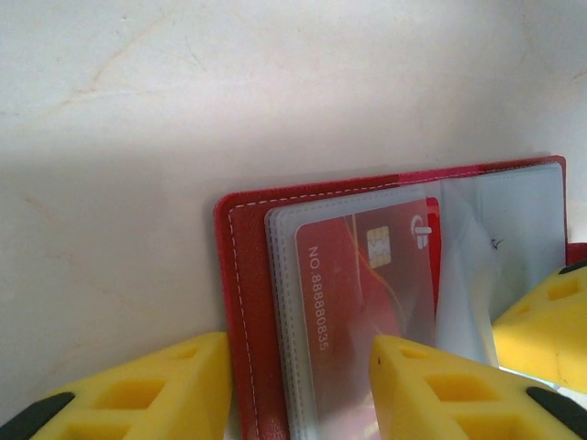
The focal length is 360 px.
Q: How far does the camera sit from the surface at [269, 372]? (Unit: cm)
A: 9.2cm
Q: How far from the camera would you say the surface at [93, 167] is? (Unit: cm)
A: 7.5cm
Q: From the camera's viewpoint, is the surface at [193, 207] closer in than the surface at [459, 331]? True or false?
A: True
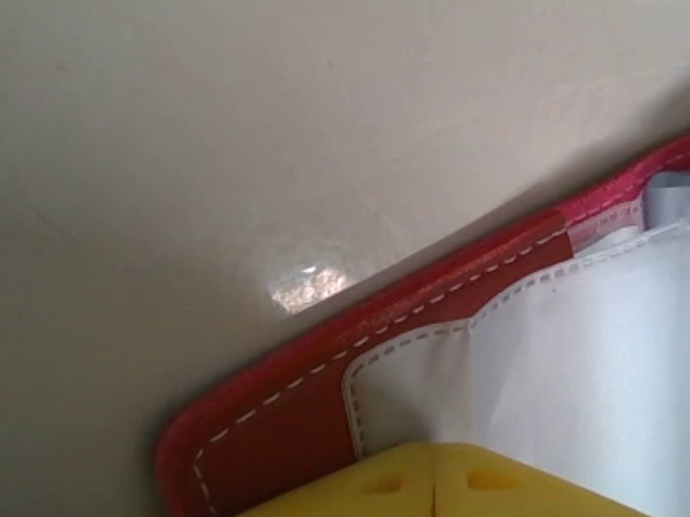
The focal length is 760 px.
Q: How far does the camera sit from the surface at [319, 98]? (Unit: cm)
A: 7.5cm
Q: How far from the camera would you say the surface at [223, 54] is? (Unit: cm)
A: 6.8cm
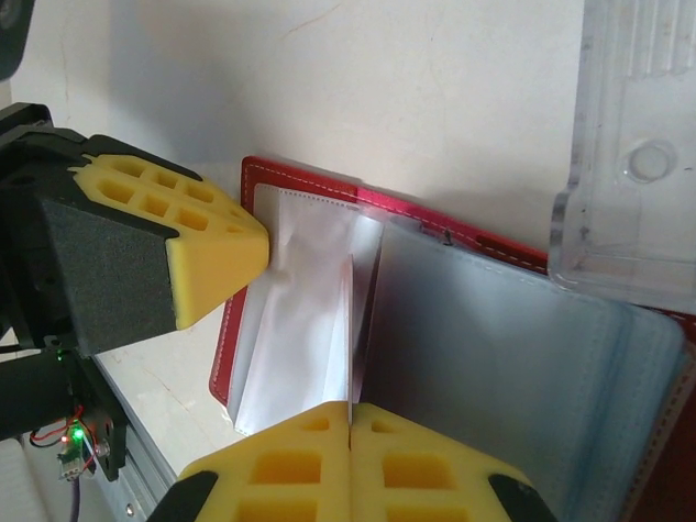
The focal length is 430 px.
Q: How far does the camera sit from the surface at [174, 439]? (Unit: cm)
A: 25.7cm
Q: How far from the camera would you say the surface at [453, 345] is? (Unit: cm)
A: 10.3cm
